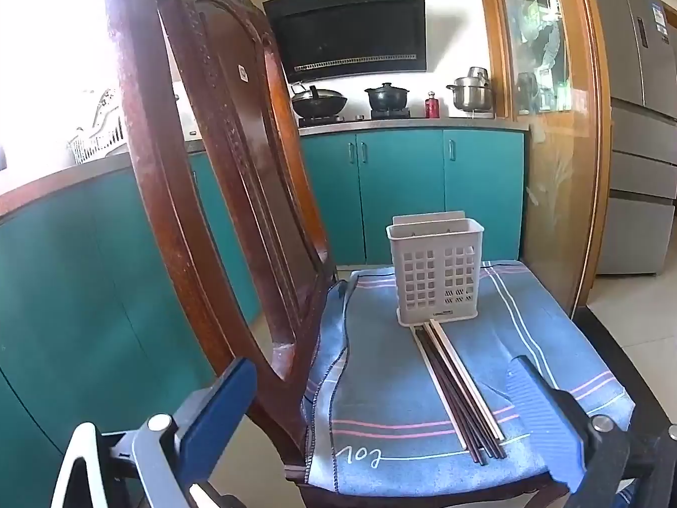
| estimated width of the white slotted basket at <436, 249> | 13.3 centimetres |
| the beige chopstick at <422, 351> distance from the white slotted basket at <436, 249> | 15.0 centimetres |
